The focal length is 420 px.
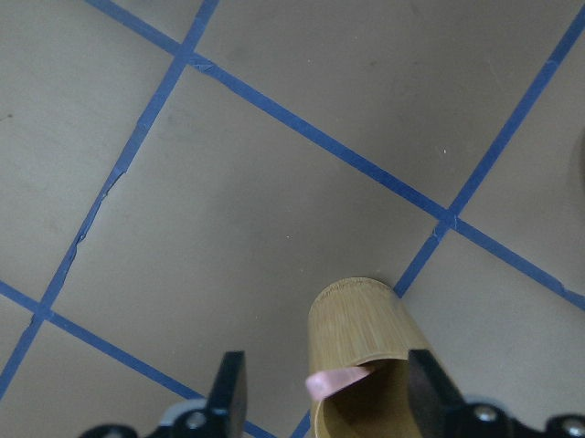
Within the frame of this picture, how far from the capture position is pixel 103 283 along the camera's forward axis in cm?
34.5

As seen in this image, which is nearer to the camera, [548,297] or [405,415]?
[405,415]

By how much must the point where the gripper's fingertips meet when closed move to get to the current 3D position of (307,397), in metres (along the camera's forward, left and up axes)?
(0.198, 0.003, -0.094)

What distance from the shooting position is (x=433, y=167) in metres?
0.323

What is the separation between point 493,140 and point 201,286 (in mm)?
254

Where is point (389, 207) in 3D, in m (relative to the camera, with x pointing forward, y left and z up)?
(0.329, -0.072, 0.007)

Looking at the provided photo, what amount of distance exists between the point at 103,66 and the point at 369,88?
0.200 m

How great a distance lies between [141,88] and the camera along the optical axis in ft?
1.044

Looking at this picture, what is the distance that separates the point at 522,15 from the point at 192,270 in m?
0.314

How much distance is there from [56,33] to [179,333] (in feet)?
0.823

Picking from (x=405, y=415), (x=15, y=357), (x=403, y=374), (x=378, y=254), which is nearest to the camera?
(x=405, y=415)

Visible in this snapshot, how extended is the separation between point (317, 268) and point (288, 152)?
0.095 metres

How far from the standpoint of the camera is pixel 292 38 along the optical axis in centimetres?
31.0

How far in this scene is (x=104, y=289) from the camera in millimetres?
346

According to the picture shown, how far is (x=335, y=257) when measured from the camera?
1.105ft

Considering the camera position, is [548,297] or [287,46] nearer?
[287,46]

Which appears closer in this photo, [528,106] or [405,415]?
[405,415]

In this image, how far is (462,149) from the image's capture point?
12.61 inches

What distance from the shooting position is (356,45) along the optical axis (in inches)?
12.19

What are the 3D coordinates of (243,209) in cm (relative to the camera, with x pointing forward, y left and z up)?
(33.2, 4.3, 0.5)

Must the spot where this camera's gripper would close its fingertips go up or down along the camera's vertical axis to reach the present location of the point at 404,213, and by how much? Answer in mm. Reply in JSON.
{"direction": "up", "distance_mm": 63}

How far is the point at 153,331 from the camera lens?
0.351 m

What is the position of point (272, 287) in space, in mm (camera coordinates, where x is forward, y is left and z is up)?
(342, 20, -58)

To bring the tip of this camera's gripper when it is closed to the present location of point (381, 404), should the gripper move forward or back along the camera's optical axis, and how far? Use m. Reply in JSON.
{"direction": "forward", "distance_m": 0.139}

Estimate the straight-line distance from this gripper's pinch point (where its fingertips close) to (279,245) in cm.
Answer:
18.2

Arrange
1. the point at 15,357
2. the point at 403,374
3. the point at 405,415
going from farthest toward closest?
1. the point at 15,357
2. the point at 403,374
3. the point at 405,415

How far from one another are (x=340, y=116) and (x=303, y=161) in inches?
1.72
